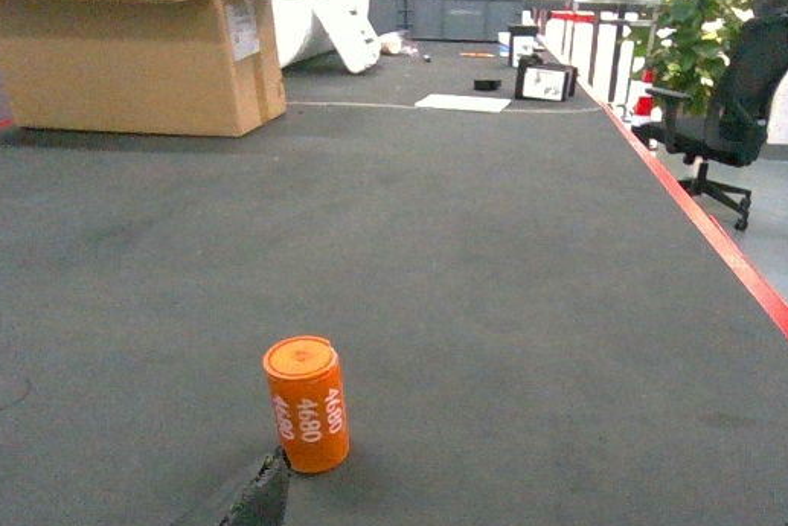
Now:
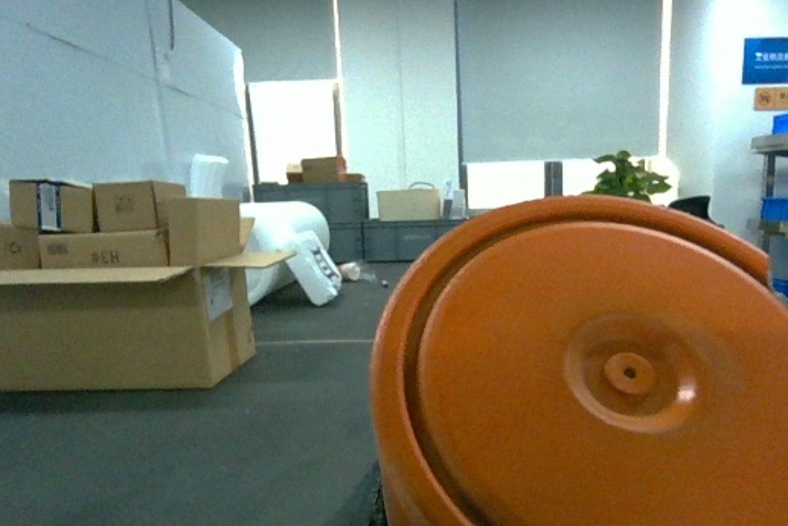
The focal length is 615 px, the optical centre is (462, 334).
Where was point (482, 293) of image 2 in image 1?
moved
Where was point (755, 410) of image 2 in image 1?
out of view
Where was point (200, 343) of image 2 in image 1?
[226, 85]
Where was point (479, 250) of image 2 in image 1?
moved
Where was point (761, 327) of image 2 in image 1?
moved
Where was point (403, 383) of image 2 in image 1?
moved
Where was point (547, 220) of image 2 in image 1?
moved
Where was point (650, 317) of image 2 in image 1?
out of view
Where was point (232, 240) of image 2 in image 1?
out of view
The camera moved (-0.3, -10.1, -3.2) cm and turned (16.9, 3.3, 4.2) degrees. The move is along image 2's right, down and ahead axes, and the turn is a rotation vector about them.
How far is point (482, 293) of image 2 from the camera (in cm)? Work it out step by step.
In image 1: it moved, so can't triangulate
Estimated depth ≈ 6.5 cm
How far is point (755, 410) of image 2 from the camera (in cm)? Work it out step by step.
In image 1: out of view, so can't triangulate
Estimated depth ≈ 6.4 cm
